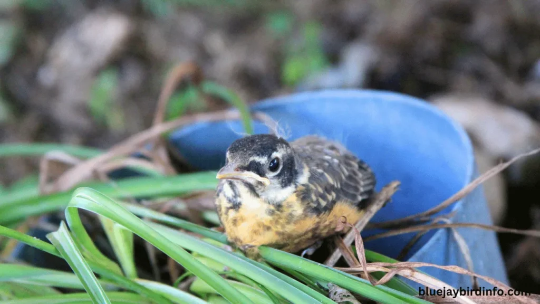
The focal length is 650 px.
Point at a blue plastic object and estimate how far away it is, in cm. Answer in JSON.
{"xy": [392, 157], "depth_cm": 38.3}
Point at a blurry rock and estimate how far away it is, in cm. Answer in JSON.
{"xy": [80, 64], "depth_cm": 67.0}
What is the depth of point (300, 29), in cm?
66.1
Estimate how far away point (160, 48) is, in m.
0.69
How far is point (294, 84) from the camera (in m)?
0.62
